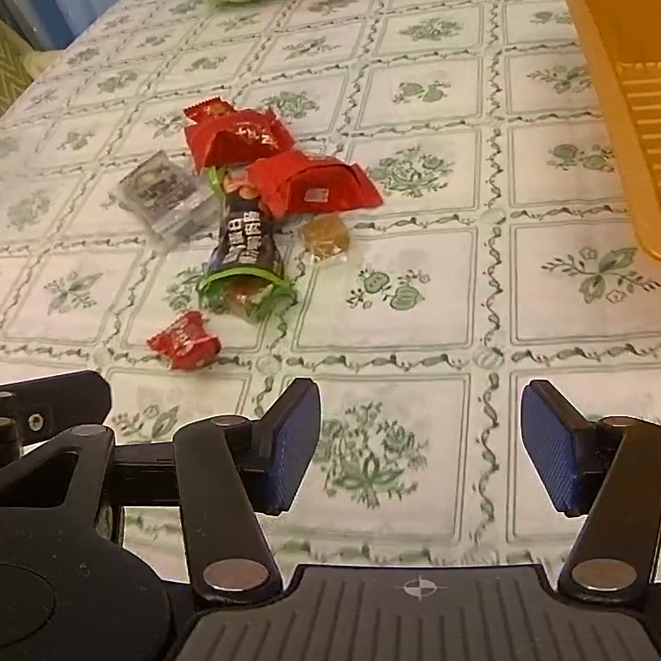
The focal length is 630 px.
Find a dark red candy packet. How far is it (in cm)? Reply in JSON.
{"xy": [296, 182], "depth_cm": 32.8}
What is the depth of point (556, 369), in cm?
24.9
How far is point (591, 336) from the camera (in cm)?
25.7
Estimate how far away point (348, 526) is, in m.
0.22
